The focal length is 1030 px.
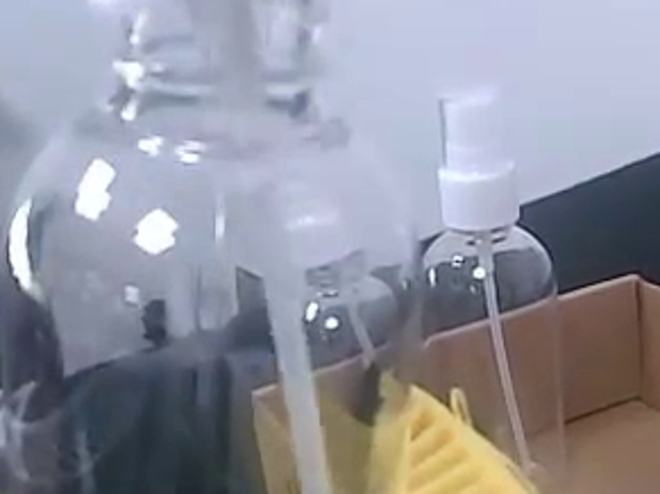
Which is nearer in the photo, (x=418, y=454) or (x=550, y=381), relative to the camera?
(x=418, y=454)

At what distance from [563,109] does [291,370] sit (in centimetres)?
72.8

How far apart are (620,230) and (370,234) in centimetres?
55.4

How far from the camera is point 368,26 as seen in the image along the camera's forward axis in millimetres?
891

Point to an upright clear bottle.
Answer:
(168, 402)

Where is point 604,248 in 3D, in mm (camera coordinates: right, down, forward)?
(153, 1, 609)

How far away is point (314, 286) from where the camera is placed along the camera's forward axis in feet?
0.313

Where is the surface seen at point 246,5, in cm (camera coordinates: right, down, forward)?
(-0.8, -2.2, 9.3)

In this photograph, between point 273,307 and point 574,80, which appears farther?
point 574,80

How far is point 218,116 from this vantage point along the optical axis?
0.095 m

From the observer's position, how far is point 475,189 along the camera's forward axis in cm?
34.7

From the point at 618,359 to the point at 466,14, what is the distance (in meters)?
0.447

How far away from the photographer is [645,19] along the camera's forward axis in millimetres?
727

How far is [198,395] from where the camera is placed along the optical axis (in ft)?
0.313

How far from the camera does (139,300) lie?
0.094 m

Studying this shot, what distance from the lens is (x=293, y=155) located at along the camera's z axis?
3.77 inches

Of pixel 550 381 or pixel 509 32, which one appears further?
pixel 509 32
